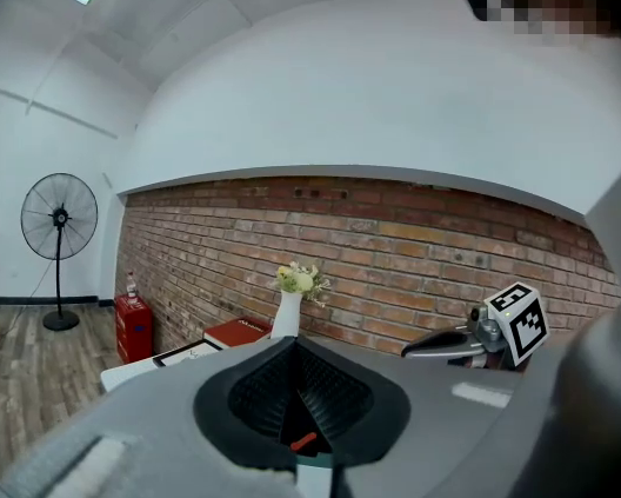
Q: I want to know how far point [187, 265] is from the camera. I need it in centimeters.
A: It's 94.1 centimeters away.
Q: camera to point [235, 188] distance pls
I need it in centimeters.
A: Roughly 87.0 centimeters.
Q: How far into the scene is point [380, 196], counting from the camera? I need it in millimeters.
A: It's roughly 648 millimeters from the lens.
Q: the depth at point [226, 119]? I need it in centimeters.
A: I'd estimate 77.1 centimeters.
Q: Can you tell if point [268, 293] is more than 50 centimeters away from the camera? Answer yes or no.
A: yes
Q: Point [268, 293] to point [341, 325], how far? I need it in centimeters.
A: Best guess: 33.2 centimeters.
